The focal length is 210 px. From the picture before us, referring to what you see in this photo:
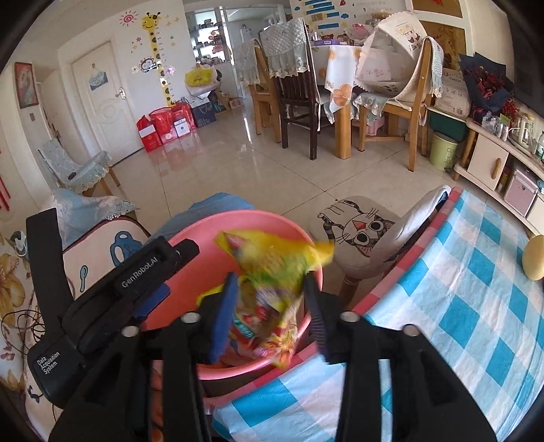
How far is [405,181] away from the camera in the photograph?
1099 millimetres

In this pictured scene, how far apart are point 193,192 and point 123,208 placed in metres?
0.796

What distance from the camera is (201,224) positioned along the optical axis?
0.289m

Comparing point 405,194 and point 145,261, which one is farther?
point 405,194

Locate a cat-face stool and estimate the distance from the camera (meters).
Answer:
(360, 231), 0.540 meters

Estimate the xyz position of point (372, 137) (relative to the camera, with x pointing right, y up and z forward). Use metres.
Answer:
(0.814, 0.718, 1.473)

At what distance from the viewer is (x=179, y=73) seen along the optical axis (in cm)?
221.1

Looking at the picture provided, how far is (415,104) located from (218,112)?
2792mm

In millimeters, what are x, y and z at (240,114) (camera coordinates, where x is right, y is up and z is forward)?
(-467, 1586, 2683)

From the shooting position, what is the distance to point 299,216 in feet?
3.383

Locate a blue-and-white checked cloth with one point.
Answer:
(459, 306)

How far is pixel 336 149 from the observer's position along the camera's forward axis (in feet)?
4.469

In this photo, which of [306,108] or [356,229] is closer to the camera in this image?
[356,229]

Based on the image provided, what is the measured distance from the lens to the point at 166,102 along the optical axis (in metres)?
2.371

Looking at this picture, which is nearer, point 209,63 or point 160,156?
point 160,156

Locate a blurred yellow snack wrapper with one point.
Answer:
[275, 265]

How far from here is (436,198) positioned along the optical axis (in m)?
0.282

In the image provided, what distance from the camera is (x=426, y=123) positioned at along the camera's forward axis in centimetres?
109.5

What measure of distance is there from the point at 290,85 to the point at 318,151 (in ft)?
1.769

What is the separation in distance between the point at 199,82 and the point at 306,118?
2014mm
